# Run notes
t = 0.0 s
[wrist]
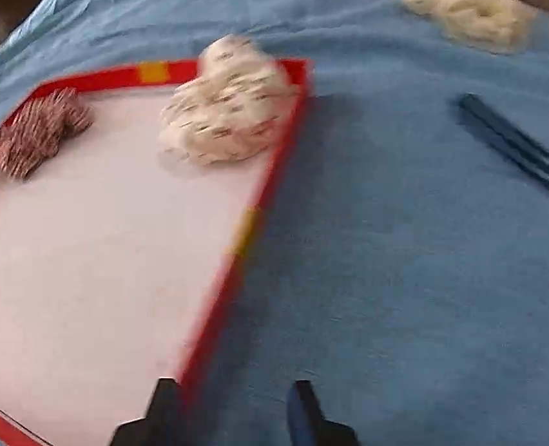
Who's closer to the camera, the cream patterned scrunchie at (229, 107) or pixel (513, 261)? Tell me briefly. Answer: Pixel (513, 261), it seems.
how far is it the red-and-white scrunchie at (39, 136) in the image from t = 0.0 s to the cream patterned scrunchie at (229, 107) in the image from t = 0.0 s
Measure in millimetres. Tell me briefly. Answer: ~161 mm
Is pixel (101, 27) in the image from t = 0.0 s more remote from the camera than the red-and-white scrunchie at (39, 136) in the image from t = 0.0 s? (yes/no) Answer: Yes.
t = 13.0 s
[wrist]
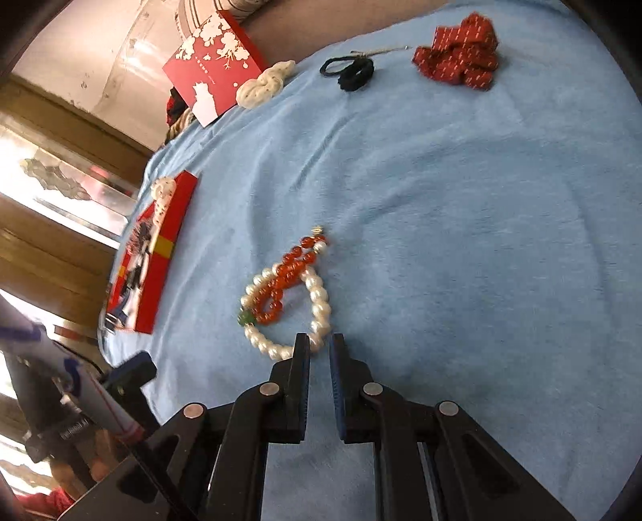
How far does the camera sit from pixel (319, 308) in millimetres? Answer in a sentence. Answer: Pixel (319, 308) sits about 135 mm away.
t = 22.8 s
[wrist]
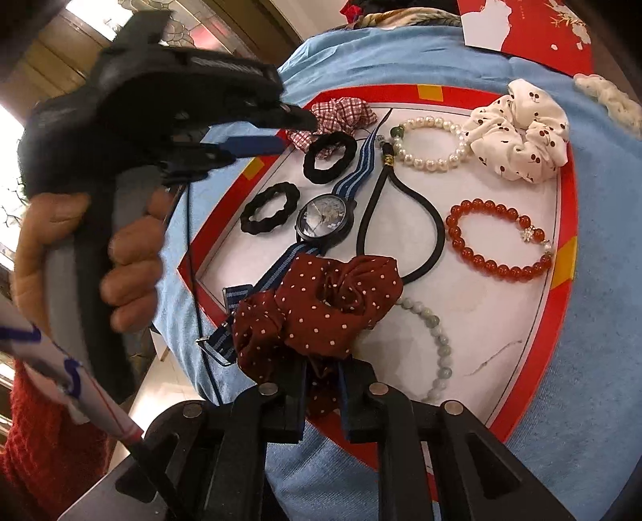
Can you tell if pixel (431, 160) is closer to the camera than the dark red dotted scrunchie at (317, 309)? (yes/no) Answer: No.
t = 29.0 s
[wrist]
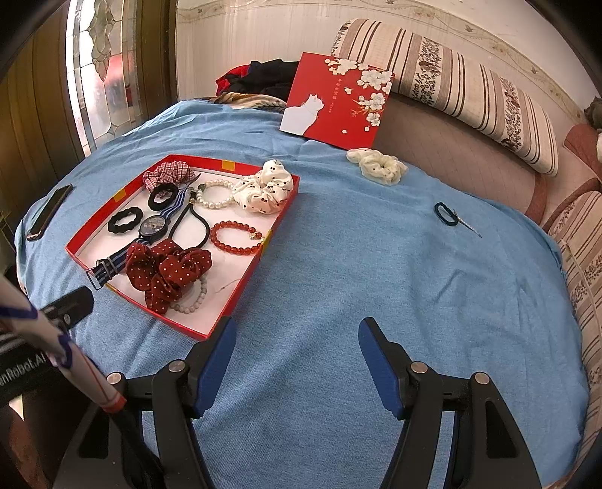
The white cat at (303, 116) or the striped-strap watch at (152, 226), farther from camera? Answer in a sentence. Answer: The white cat is deeper.
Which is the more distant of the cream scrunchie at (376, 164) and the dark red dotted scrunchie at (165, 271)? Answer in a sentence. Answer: The cream scrunchie is more distant.
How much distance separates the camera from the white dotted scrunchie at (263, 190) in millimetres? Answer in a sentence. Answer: It's roughly 291 mm from the lens.
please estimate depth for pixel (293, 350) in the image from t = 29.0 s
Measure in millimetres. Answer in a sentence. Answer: It's about 196 mm away.
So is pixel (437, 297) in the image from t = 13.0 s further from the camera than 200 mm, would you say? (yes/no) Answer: No.
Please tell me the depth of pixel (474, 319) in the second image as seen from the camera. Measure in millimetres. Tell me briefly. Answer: Around 91 mm.
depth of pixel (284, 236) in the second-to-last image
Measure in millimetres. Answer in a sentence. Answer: Pixel (284, 236) in the second-to-last image sits about 189 mm away.
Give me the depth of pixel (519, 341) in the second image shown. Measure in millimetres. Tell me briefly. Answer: Estimated at 75 mm.
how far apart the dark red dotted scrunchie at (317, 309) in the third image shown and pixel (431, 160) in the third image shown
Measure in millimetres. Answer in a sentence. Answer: It's about 134 mm.
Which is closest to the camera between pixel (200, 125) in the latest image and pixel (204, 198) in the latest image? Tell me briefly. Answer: Going with pixel (204, 198) in the latest image.
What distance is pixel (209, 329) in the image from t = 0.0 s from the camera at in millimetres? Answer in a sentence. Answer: I'd say 153 mm.
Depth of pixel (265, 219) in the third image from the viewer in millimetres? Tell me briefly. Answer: Close to 190 mm.
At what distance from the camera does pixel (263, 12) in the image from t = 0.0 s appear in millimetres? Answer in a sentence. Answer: Its depth is about 374 mm.
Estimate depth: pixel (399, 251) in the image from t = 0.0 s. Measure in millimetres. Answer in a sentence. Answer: Its depth is about 185 mm.
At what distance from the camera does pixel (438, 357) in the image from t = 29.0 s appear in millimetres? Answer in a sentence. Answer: That's 201 mm.
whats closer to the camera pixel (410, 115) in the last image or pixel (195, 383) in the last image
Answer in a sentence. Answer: Pixel (195, 383) in the last image is in front.
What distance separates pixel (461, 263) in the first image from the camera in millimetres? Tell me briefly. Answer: About 176 mm from the camera.
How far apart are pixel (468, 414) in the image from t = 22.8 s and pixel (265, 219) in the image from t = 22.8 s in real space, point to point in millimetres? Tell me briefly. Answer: 182 mm
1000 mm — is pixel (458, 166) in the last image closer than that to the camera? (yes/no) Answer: Yes.
